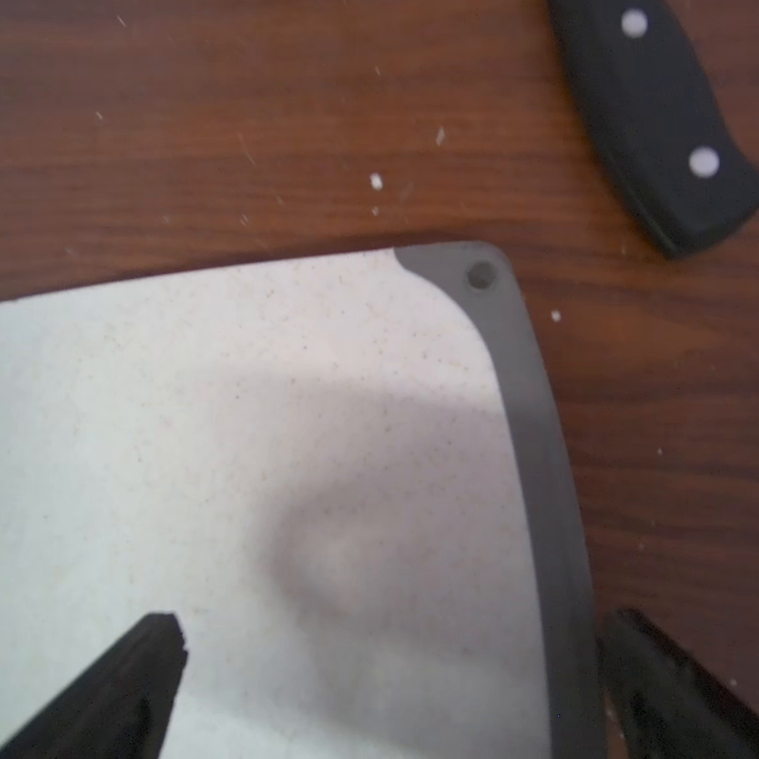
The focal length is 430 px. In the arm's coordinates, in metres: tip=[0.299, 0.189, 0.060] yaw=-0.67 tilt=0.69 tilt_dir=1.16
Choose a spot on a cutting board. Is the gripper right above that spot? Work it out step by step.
Cutting board: pixel (266, 449)
Going straight down, the gripper lands at: (405, 577)
Gap right in the picture: about -0.048 m
Gap up in the picture: about 0.038 m
Picture right, in the arm's axes = (cos(yaw), sin(yaw)) = (cos(-0.67), sin(-0.67)) = (0.784, -0.621)
Picture up, in the arm's axes = (-sin(yaw), cos(yaw)) = (0.621, 0.784)
Move = gap right * picture right + gap up * picture up = -0.048 * (0.784, -0.621) + 0.038 * (0.621, 0.784) = (-0.014, 0.060) m
New position = tip + move = (0.299, 0.189) + (-0.014, 0.060) = (0.285, 0.249) m
Distance to move = sqrt((-0.014)^2 + 0.060^2) = 0.062 m
Lined up (within 0.02 m)? 0.062 >= 0.02, so no
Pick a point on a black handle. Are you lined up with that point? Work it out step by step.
Black handle: pixel (691, 187)
Going straight down, the gripper lands at: (405, 577)
Gap right in the picture: about 0.088 m
Gap up in the picture: about 0.108 m
Picture right, in the arm's axes = (cos(yaw), sin(yaw)) = (cos(-0.67), sin(-0.67)) = (0.784, -0.621)
Picture up, in the arm's axes = (-sin(yaw), cos(yaw)) = (0.621, 0.784)
Move = gap right * picture right + gap up * picture up = 0.088 * (0.784, -0.621) + 0.108 * (0.621, 0.784) = (0.136, 0.030) m
New position = tip + move = (0.299, 0.189) + (0.136, 0.030) = (0.435, 0.219) m
Distance to move = sqrt(0.136^2 + 0.030^2) = 0.139 m
Lined up (within 0.02 m)? 0.139 >= 0.02, so no
